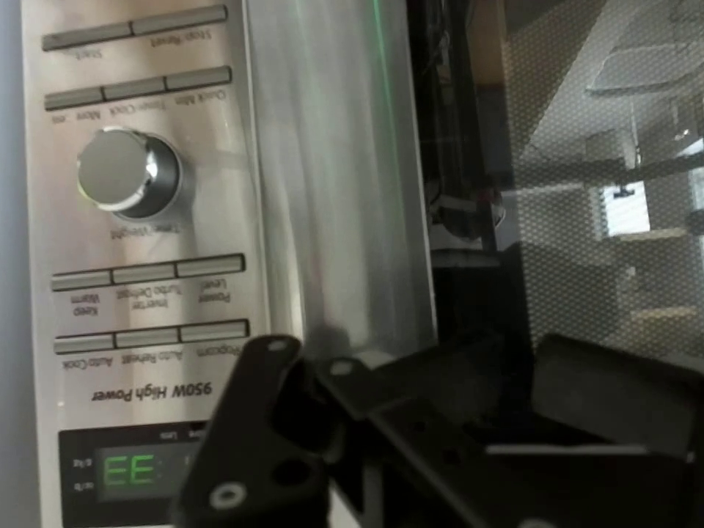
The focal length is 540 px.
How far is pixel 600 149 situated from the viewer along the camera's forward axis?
16.0 centimetres

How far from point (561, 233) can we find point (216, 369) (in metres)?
0.115

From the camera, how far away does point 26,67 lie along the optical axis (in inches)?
7.70

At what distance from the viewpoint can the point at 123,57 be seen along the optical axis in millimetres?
187

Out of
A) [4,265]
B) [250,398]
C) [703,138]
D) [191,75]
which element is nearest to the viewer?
[250,398]

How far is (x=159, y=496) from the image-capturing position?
0.575ft

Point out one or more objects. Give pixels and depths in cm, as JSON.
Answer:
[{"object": "door", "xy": [563, 221], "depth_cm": 16.1}]

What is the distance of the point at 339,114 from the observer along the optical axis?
16.6 cm

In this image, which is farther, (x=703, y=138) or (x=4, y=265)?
(x=4, y=265)

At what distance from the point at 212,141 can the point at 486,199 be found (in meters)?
0.090

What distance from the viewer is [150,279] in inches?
7.05

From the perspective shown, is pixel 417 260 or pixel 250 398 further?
pixel 417 260

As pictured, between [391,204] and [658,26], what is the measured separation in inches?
3.96

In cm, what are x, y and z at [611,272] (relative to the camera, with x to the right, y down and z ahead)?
(7.9, 0.3, 15.7)

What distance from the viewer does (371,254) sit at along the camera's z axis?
0.161 meters

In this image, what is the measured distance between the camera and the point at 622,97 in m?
0.160

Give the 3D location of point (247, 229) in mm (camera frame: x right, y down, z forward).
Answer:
(-33, -11, 173)

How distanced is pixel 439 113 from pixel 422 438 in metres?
0.115
